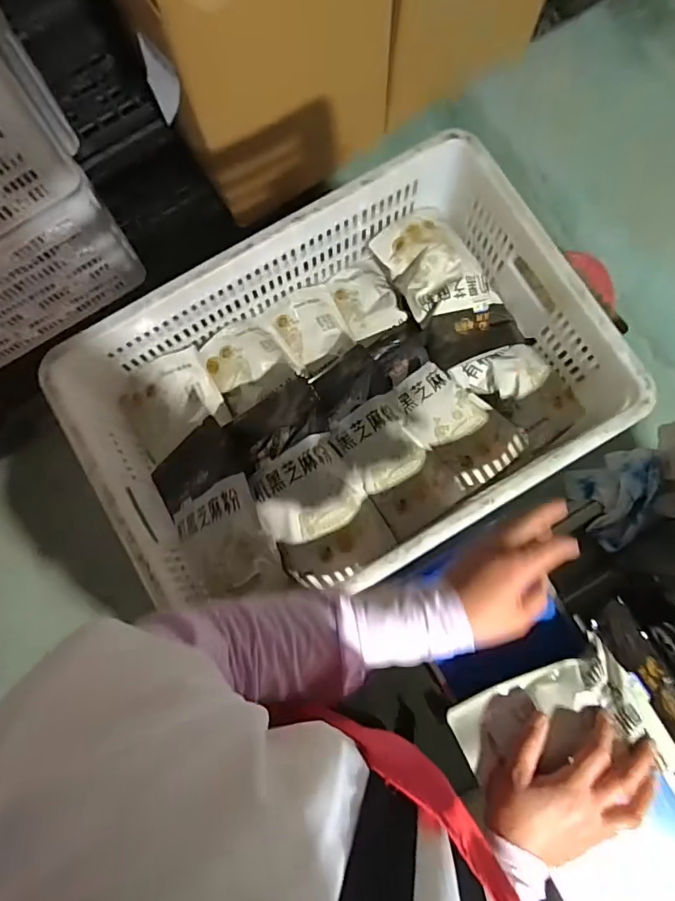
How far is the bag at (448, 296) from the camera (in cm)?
74.8
